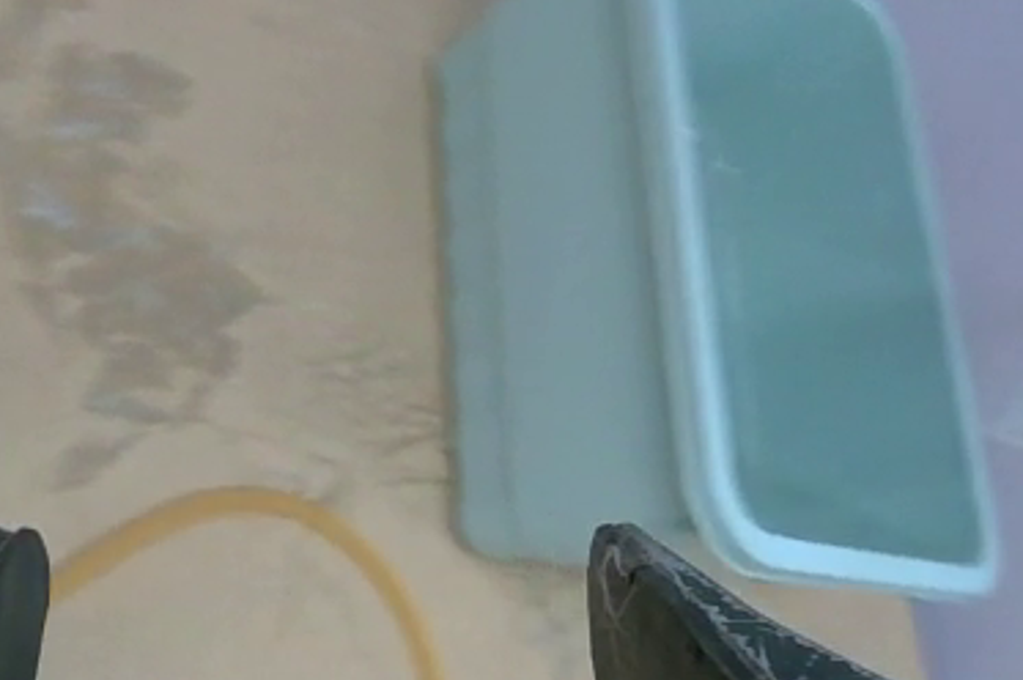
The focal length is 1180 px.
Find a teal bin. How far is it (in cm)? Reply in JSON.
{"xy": [708, 344], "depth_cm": 39.9}
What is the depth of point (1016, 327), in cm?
72.5
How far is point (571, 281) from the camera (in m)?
0.47
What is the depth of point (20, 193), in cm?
40.2
